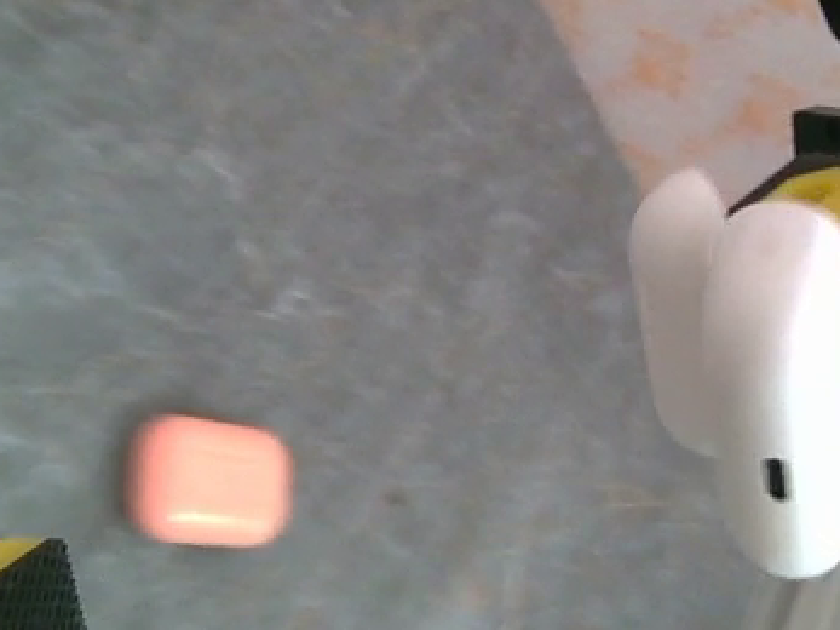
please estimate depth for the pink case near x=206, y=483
34.1 centimeters
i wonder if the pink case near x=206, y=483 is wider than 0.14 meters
no
